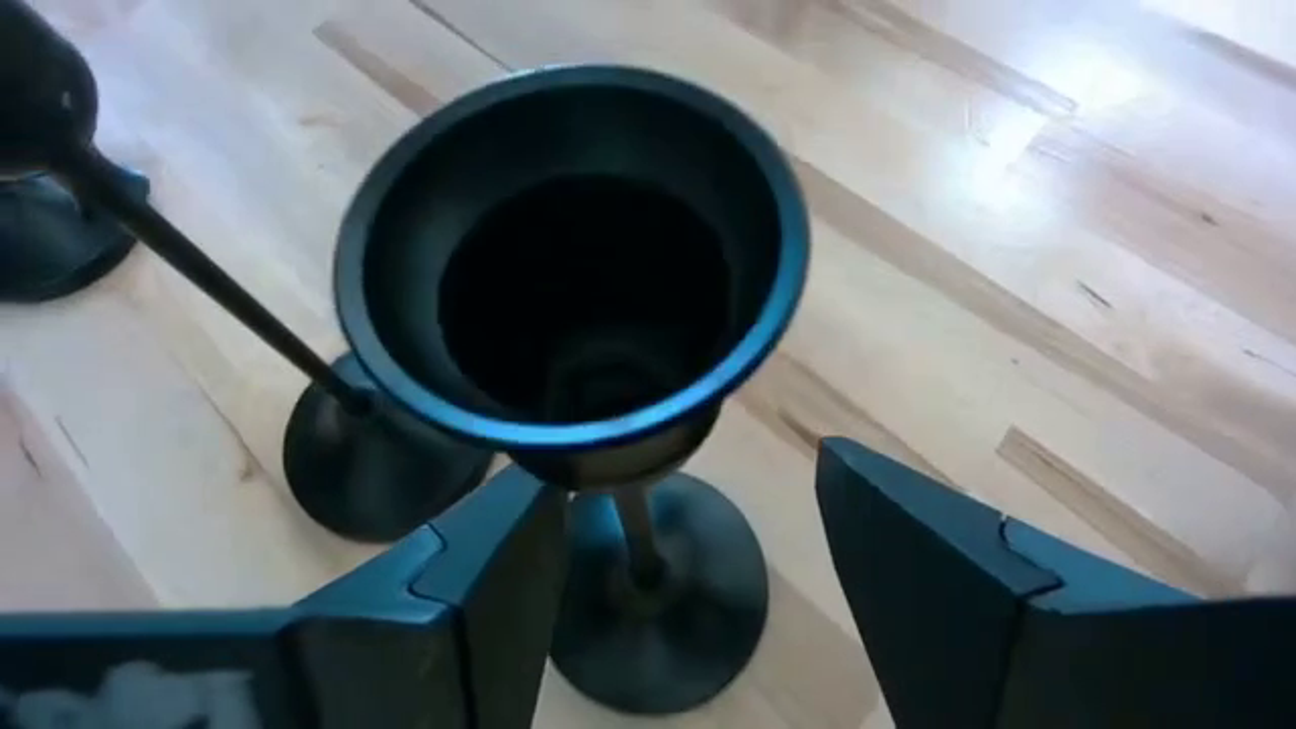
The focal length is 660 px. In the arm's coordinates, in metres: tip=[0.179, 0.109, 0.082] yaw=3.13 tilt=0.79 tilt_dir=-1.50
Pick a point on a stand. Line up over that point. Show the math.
Stand: at (663, 608)
Where the gripper would land: (706, 553)
Gap right in the image ≈ -0.013 m
Gap up in the image ≈ -0.015 m
Image right, in the arm's axes = (cos(yaw), sin(yaw)) = (cos(3.13), sin(3.13)) = (-1.000, 0.012)
Image up, in the arm's axes = (-sin(yaw), cos(yaw)) = (-0.012, -1.000)
Move = gap right × image right + gap up × image up = -0.013 × (-1.000, 0.012) + (-0.015) × (-0.012, -1.000) = (0.013, 0.015) m
New position = tip + move = (0.179, 0.109) + (0.013, 0.015) = (0.192, 0.124) m
Distance to move = √(0.013² + 0.015²) = 0.01985 m
Lined up to begin with (within 0.02 m)? 0.01985 < 0.02, so yes
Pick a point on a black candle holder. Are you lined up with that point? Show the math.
Black candle holder: at (574, 244)
Where the gripper would land: (706, 553)
Gap right in the image ≈ -0.015 m
Gap up in the image ≈ 0.012 m
Image right, in the arm's axes = (cos(yaw), sin(yaw)) = (cos(3.13), sin(3.13)) = (-1.000, 0.012)
Image up, in the arm's axes = (-sin(yaw), cos(yaw)) = (-0.012, -1.000)
Move = gap right × image right + gap up × image up = -0.015 × (-1.000, 0.012) + 0.012 × (-0.012, -1.000) = (0.015, -0.012) m
New position = tip + move = (0.179, 0.109) + (0.015, -0.012) = (0.194, 0.097) m
Distance to move = √(0.015² + (-0.012)²) = 0.019 m
Lined up (within 0.02 m)? 0.019 < 0.02, so yes
